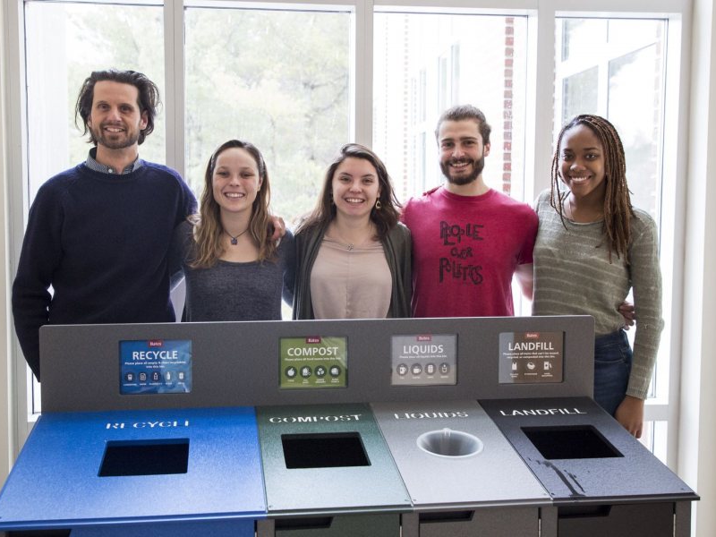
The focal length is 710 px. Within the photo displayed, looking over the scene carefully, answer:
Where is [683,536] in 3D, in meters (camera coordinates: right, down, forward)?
(0.57, 0.47, 1.25)

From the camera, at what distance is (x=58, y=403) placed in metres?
1.43

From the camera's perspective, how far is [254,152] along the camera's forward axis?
2330 millimetres

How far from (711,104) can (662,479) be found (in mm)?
2087

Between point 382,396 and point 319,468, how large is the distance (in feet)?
1.00

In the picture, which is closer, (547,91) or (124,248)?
(124,248)

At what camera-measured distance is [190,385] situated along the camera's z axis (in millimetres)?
1467

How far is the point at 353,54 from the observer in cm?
285

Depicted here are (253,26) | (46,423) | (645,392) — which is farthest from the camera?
(253,26)

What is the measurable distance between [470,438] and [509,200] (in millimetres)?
1296

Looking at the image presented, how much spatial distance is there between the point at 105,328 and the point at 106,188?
0.97 m

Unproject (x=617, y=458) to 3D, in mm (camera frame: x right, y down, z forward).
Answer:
(486, 356, 1332)

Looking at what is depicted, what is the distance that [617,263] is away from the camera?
7.35ft

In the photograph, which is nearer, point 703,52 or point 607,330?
point 607,330

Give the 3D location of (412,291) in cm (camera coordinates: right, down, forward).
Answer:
(19, 8, 254)

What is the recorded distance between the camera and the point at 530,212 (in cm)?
247

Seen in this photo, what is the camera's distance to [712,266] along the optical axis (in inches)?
114

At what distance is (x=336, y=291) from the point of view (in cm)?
233

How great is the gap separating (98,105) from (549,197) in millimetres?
1564

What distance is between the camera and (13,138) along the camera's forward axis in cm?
260

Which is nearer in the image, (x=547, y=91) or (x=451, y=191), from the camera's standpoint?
(x=451, y=191)

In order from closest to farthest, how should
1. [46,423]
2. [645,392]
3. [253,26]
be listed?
[46,423] → [645,392] → [253,26]

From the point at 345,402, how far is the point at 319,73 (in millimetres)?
1753
